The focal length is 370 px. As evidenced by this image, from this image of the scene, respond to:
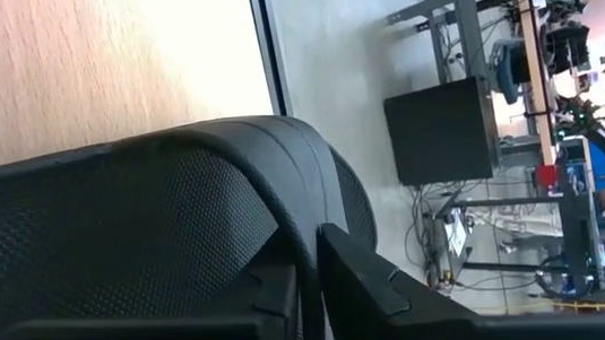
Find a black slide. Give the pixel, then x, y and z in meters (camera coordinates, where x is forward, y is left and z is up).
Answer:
(148, 234), at (0.110, 0.047, -0.020)

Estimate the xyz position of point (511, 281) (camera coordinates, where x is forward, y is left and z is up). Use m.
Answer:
(3.448, -1.911, -1.027)

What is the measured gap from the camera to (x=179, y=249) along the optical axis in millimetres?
113

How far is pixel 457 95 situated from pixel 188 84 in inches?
90.50

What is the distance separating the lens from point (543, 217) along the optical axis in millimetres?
2771

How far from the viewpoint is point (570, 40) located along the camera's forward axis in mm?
2742

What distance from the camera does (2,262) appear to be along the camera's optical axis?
9.0 centimetres

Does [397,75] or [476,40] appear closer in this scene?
[476,40]

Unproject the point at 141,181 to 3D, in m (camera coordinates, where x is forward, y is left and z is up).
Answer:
(0.110, 0.050, -0.003)

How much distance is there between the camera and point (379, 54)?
2.53m

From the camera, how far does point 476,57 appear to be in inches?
94.91

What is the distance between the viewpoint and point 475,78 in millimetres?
2130

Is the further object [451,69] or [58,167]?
[451,69]

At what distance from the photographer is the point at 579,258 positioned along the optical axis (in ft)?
7.66

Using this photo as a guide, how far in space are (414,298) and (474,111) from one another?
2.34 metres

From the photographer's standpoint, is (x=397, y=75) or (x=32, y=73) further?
(x=397, y=75)

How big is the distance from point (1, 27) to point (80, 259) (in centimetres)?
6.7

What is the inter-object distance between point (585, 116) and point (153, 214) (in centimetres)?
308.2
